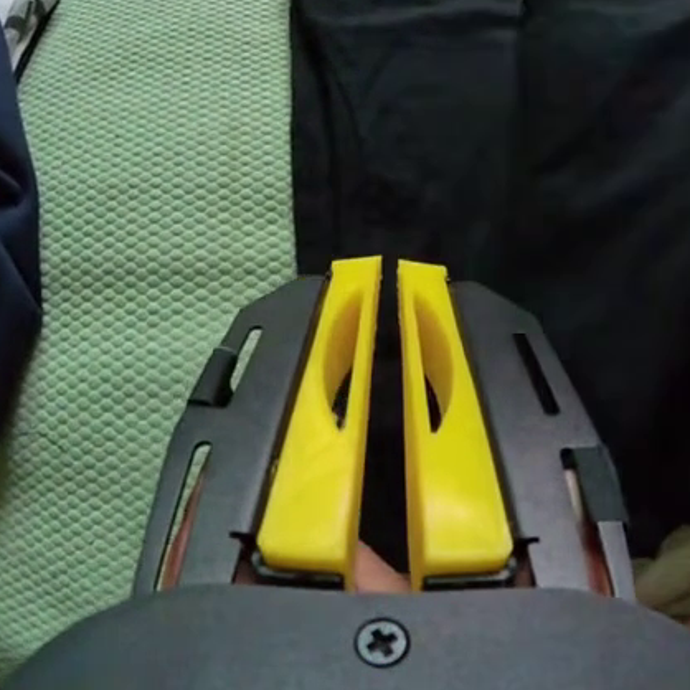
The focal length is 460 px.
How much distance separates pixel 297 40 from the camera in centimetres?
25.6

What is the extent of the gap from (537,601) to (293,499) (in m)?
0.04

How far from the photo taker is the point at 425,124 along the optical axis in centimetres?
24.6

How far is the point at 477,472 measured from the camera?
7.5cm

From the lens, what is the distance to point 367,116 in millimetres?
245

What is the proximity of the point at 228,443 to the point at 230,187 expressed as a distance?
7.56 inches

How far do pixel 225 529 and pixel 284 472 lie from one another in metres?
0.01

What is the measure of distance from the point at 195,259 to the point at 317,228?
0.212 feet

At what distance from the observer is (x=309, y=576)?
0.07 meters

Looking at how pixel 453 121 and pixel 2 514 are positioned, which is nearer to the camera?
pixel 2 514

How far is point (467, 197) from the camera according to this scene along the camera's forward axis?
23.7cm

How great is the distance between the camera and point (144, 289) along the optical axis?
0.23m

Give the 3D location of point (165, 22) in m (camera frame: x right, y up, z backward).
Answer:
(-0.129, 0.217, -0.258)

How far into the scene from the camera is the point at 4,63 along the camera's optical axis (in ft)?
0.66

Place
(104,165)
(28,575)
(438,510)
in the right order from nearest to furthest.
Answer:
(438,510) < (28,575) < (104,165)

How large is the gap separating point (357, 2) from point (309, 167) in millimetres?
143

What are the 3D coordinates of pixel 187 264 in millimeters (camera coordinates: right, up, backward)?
(-81, 39, -228)

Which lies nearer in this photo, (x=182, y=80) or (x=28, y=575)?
(x=28, y=575)

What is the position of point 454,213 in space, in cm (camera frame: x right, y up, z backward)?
(5.8, 6.9, -23.4)

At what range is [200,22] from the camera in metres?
0.26

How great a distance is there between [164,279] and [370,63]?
178 millimetres

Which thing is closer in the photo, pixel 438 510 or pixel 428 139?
pixel 438 510

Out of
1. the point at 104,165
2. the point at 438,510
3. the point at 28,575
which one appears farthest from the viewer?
the point at 104,165
